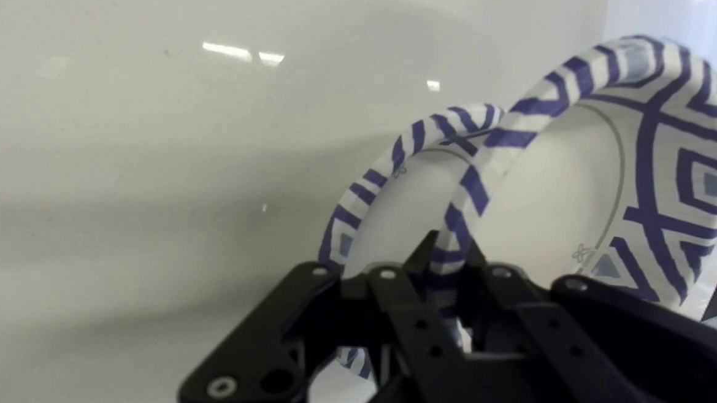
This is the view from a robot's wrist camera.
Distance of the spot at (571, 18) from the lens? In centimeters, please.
25.1 centimeters
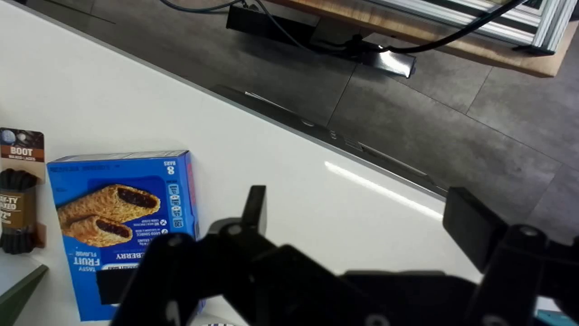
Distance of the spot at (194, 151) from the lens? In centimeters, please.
38.9 centimeters
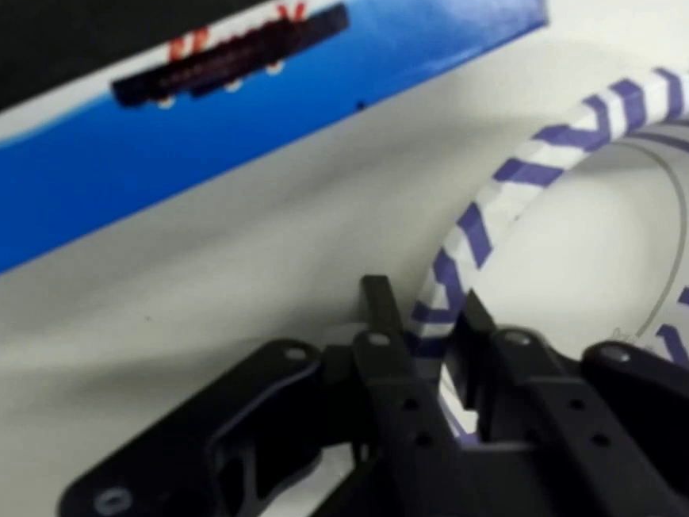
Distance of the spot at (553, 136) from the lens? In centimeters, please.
12.2 centimeters
